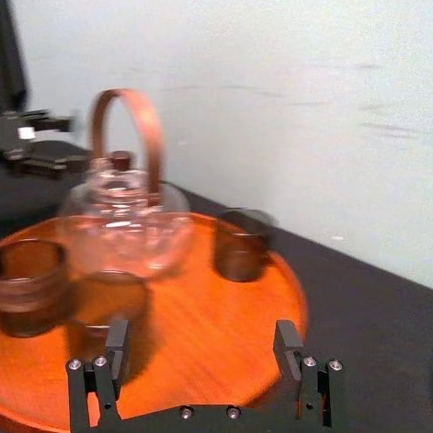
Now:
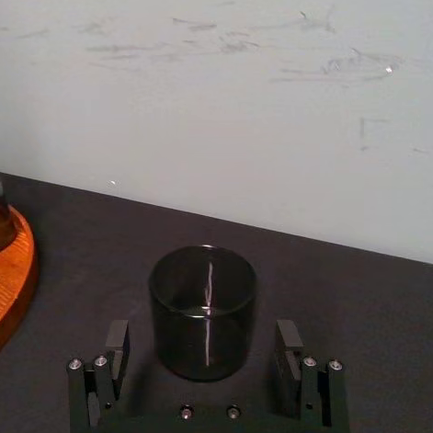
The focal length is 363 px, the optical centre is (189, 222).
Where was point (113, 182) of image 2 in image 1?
[339, 237]
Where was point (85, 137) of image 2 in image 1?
[324, 193]
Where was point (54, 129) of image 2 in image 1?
[295, 181]
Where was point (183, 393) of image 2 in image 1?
out of view
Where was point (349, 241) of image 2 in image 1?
out of view
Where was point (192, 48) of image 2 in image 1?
out of view
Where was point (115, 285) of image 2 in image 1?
[373, 337]
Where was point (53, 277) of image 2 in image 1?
[311, 315]
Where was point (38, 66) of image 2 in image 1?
[300, 129]
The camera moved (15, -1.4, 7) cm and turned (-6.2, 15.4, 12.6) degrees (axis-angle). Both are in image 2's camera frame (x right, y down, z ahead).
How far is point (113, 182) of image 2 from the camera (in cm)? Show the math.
In image 1: (339, 237)
Lens distortion: small
Without the rotation = (339, 237) rotated by (6.2, -15.4, -12.6) degrees = (231, 177)
Parallax in x = 231 − 113 = 118 px
Pixels from centre = 231 − 189 = 42 px
Depth = (focal length × move right − pixels from centre × move ahead) / parallax = (363 × 15 − 42 × 7) / 118 = (5445 − 294) / 118 = 5151 / 118 = 43.7 cm
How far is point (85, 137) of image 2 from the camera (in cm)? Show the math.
In image 1: (324, 193)
Lens distortion: small
Without the rotation = (324, 193) rotated by (6.2, -15.4, -12.6) degrees = (210, 139)
Parallax in x = 210 − 85 = 125 px
Pixels from centre = 210 − 189 = 21 px
Depth = (focal length × move right − pixels from centre × move ahead) / parallax = (363 × 15 − 21 × 7) / 125 = (5445 − 147) / 125 = 5298 / 125 = 42.4 cm
